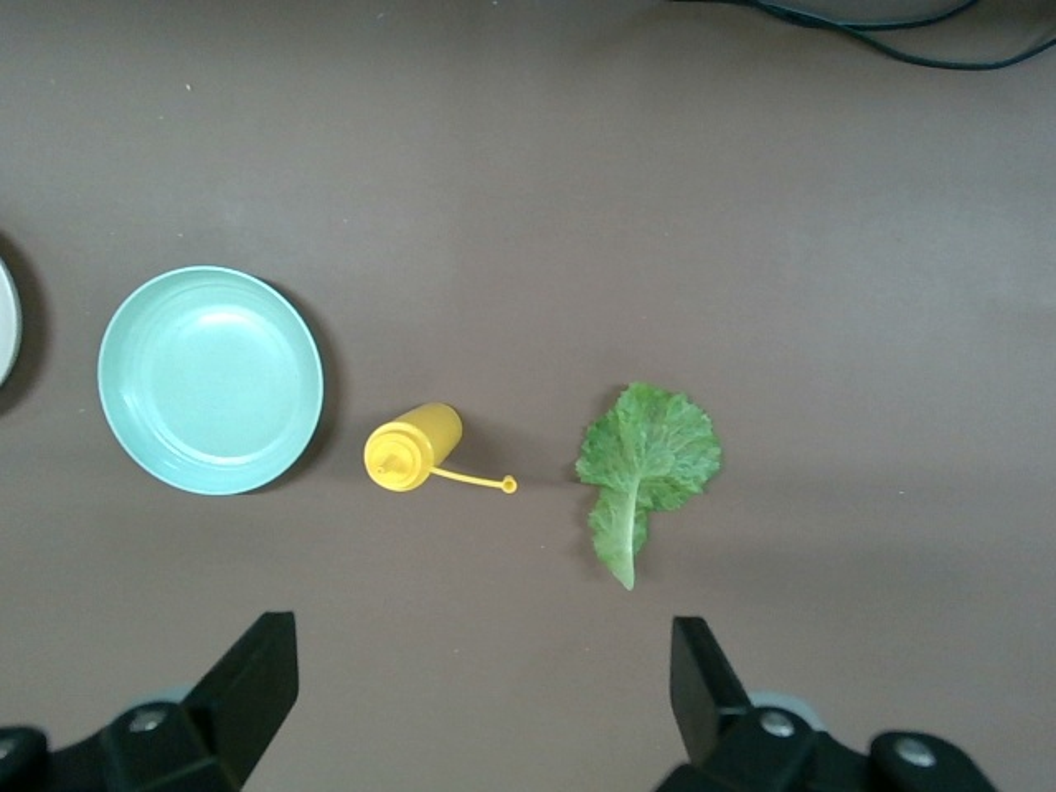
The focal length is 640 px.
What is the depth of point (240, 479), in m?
0.564
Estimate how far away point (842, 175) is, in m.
0.536
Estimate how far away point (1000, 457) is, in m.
0.557
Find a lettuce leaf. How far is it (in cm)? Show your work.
Pixel: (645, 462)
Edges: (591, 534), (688, 401)
Size in pixels = √((688 - 591)² + (534 - 401)²) = 165 px
Physical size ≈ 14.3 cm
Depth = focal length × physical size / size in pixels = 640 × 14.3 / 165 = 55.5 cm
